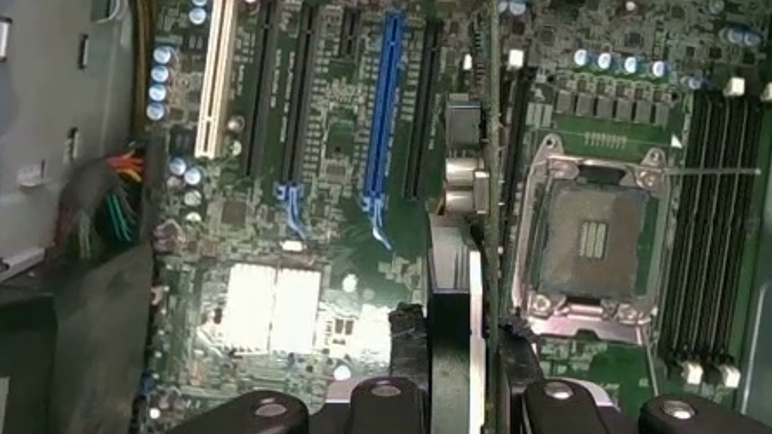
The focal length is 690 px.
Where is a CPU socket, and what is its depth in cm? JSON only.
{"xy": [592, 219], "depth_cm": 35.3}
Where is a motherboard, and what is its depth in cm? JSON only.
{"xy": [321, 98], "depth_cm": 34.1}
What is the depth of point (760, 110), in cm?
35.4
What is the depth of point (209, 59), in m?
0.324
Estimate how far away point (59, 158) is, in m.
0.267
